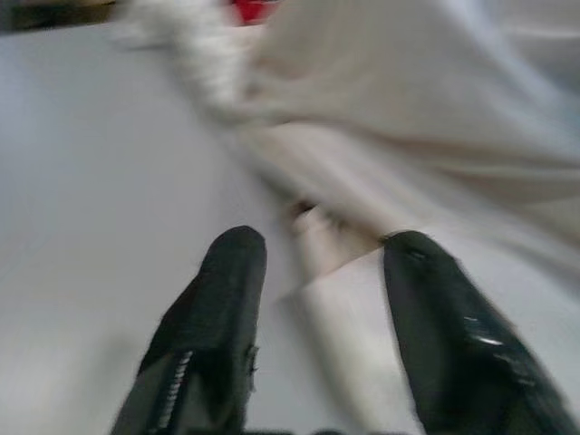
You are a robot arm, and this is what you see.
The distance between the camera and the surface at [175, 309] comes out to 0.067 m.
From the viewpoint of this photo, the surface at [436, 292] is 0.069 m away.
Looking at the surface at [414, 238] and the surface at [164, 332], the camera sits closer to the surface at [164, 332].
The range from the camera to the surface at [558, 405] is 0.057 m.
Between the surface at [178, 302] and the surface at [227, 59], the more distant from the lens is the surface at [227, 59].
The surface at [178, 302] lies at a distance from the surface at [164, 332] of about 0.007 m.
